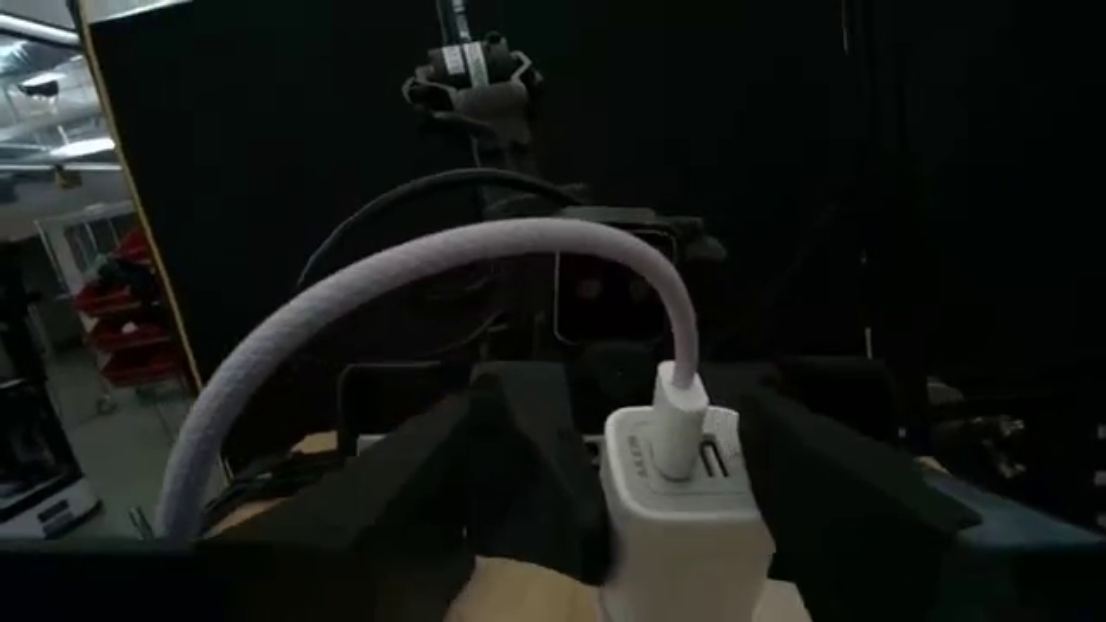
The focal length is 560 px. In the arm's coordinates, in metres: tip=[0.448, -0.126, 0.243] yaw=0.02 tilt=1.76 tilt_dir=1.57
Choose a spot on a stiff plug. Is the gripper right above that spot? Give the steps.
Stiff plug: pixel (680, 406)
Spot straight below the gripper: (618, 482)
Offset right in the image ~ 0.014 m
Offset up in the image ~ 0.000 m
Image right, in the arm's axes = (cos(yaw), sin(yaw)) = (cos(0.02), sin(0.02)) = (1.000, 0.020)
Image up, in the arm's axes = (-sin(yaw), cos(yaw)) = (-0.020, 1.000)
Move = offset right * image right + offset up * image up = 0.014 * (1.000, 0.020) + 0.000 * (-0.020, 1.000) = (0.014, 0.000) m
Goal = tip + move = (0.448, -0.126) + (0.014, 0.000) = (0.462, -0.126) m
Distance to move = sqrt(0.014**2 + 0.000**2) = 0.014 m
Lined up (within 0.02 m)? 0.014 < 0.02, so yes
